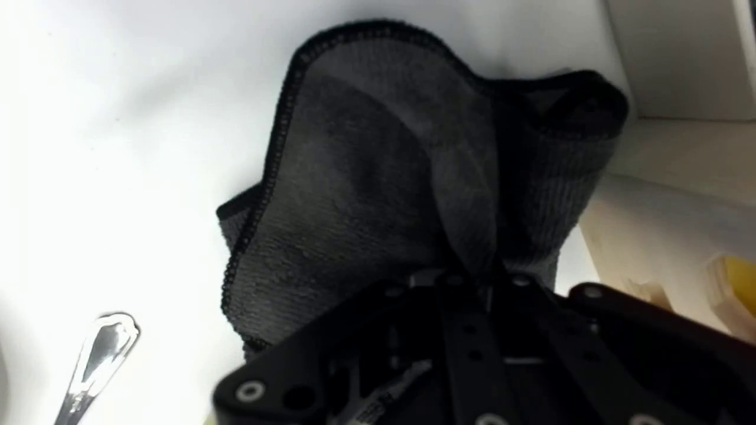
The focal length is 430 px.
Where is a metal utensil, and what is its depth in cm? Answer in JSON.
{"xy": [97, 366], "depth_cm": 21.1}
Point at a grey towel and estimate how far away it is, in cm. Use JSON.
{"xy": [354, 195], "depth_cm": 13.6}
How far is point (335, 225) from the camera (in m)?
0.138
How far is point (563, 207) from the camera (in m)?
0.128
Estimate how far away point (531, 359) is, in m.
0.100
